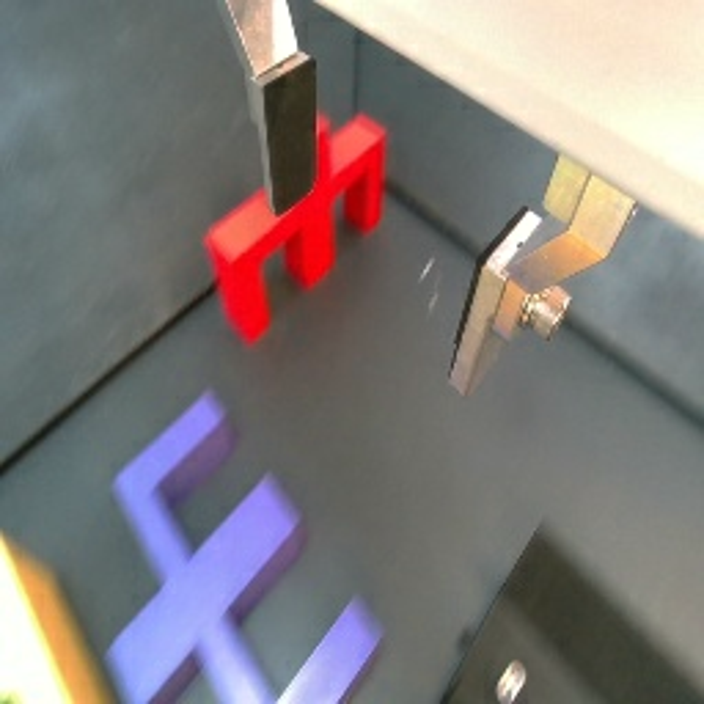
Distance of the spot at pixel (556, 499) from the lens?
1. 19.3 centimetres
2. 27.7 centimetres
2
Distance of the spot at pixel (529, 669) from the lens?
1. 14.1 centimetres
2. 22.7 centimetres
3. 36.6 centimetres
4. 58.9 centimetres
2
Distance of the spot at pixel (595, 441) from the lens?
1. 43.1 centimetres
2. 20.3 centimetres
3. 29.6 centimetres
3
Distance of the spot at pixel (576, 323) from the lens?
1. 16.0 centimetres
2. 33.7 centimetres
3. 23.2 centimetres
2
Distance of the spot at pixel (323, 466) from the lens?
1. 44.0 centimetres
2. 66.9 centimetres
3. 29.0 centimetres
3
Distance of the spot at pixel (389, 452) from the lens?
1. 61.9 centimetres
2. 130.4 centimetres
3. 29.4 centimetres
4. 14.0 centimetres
3
